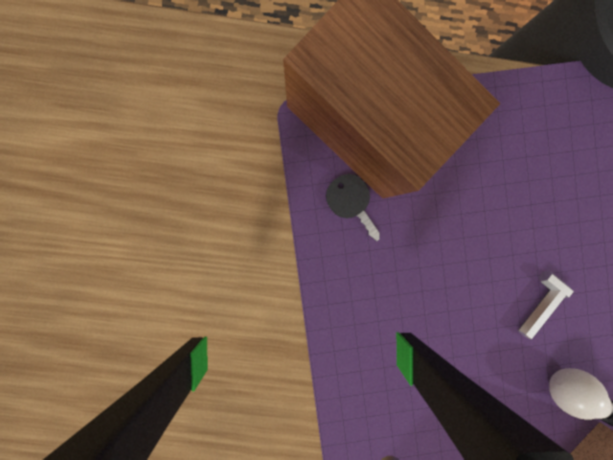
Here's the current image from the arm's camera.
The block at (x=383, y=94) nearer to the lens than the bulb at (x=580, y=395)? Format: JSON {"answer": true}
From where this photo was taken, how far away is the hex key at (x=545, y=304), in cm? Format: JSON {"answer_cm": 20.0}
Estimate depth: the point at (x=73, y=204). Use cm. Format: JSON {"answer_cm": 19.4}
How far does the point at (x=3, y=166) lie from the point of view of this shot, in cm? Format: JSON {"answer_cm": 19.2}
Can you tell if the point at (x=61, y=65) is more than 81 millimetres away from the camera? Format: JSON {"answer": true}
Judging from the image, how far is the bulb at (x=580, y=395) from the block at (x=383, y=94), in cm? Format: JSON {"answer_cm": 20.6}
